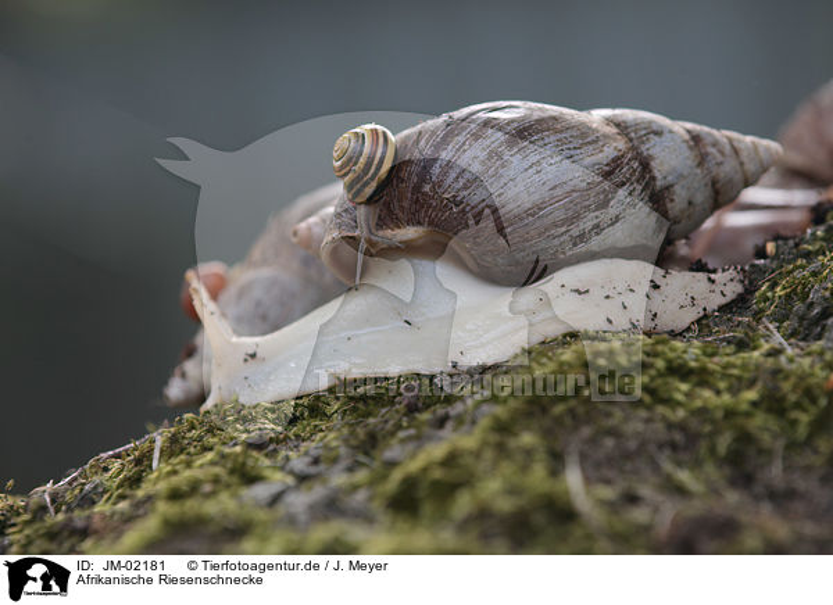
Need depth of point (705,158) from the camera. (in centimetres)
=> Approximately 18.2 centimetres.
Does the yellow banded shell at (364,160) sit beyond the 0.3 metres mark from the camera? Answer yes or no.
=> no
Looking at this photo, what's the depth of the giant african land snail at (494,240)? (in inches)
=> About 6.5 inches.
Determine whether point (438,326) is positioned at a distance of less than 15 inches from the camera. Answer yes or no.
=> yes
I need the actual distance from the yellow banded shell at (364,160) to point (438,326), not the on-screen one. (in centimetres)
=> It's about 4.1 centimetres.
